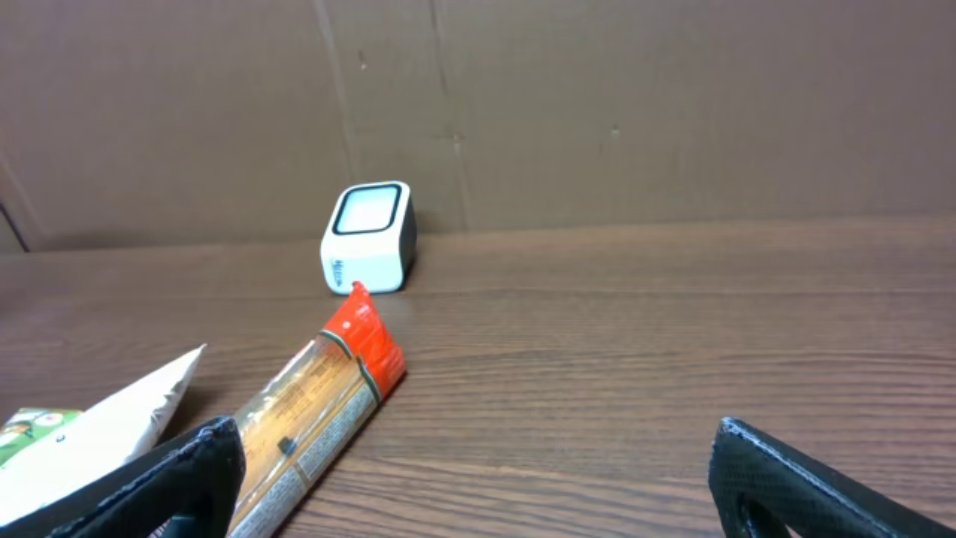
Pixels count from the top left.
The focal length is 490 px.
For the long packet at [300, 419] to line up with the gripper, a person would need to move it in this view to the right.
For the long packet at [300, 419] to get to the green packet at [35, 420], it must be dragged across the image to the left.
